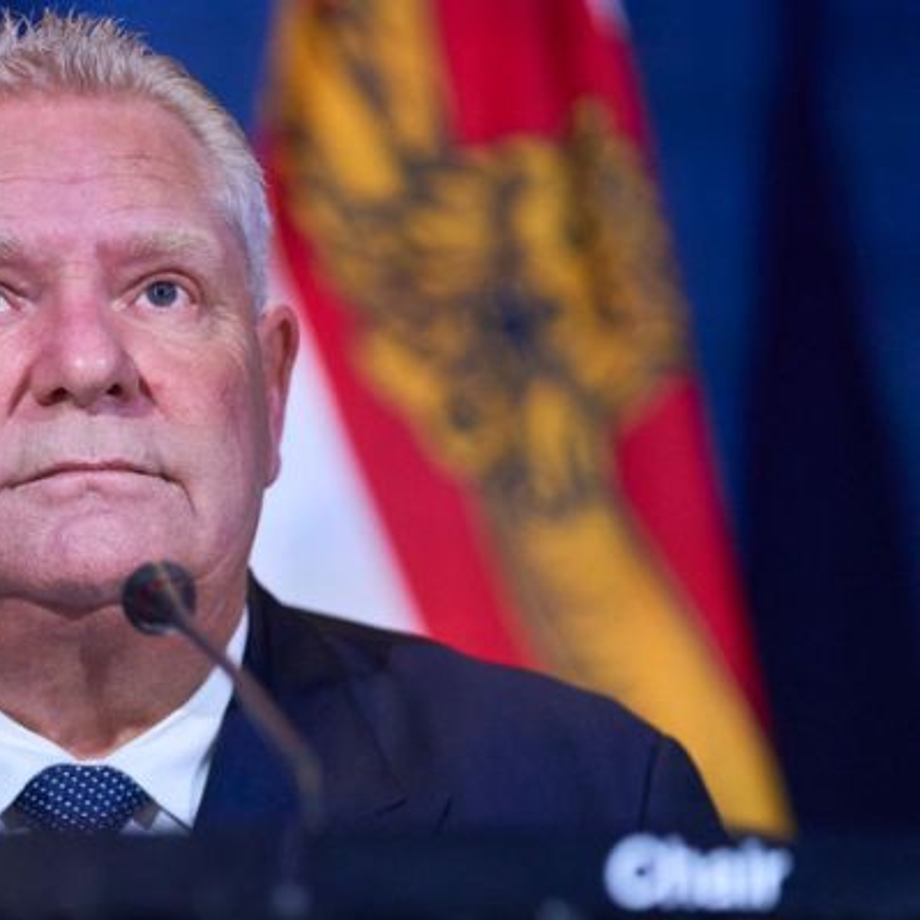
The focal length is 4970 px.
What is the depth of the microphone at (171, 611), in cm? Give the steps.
Edges: (139, 566), (311, 910)
Actual size parallel to the image plane: about 26.8 cm
Size in the image = sqrt((311 - 139)^2 + (910 - 566)^2) = 385 px
Distance = focal length * actual size / size in the image = 4970 * 26.8 / 385 = 346.0 cm
